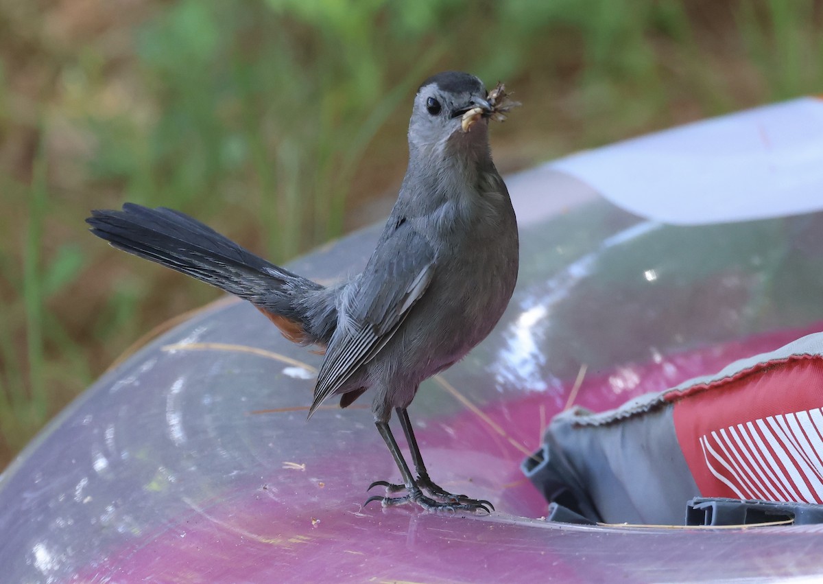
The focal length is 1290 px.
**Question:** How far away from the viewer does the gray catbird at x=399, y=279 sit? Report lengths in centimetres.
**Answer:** 44.6 cm

